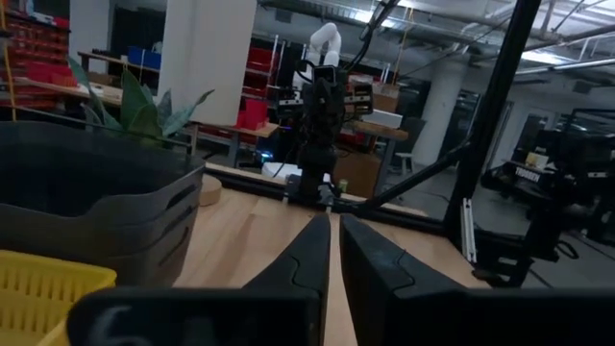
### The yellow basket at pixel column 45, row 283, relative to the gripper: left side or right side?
left

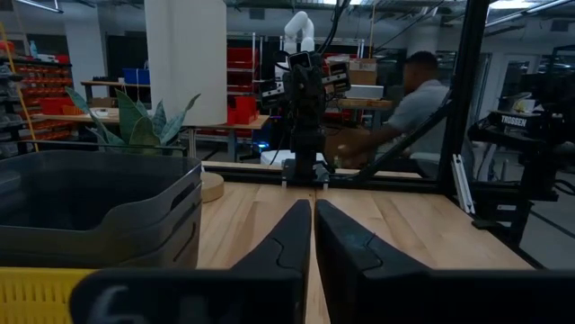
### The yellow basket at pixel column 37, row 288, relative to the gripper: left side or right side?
left

